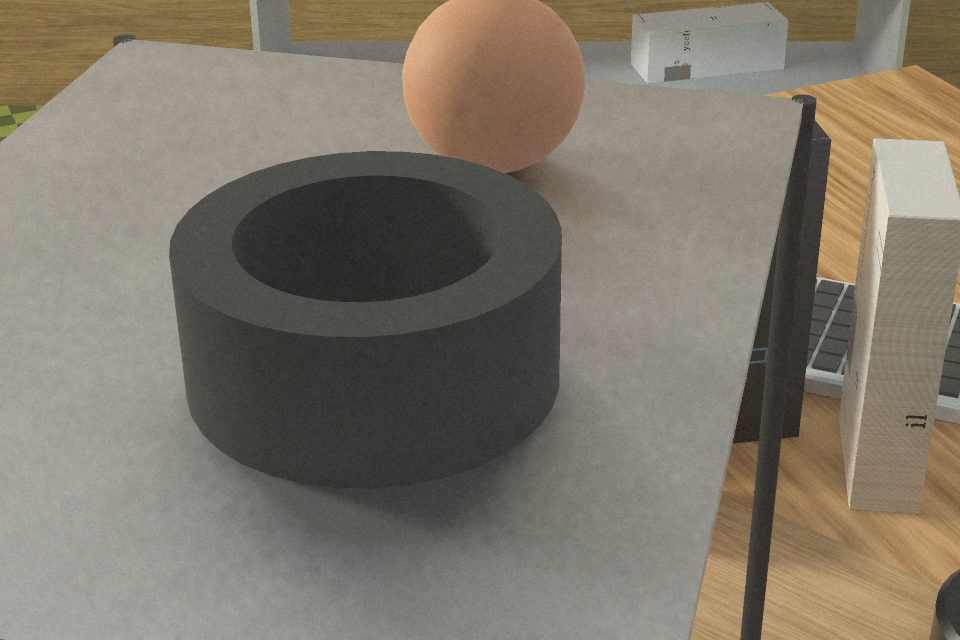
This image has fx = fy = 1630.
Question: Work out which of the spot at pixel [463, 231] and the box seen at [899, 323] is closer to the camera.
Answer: the spot at pixel [463, 231]

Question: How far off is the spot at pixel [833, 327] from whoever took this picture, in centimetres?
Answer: 108.1 cm

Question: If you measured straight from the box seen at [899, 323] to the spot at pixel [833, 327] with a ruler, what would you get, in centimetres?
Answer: 20.8 cm

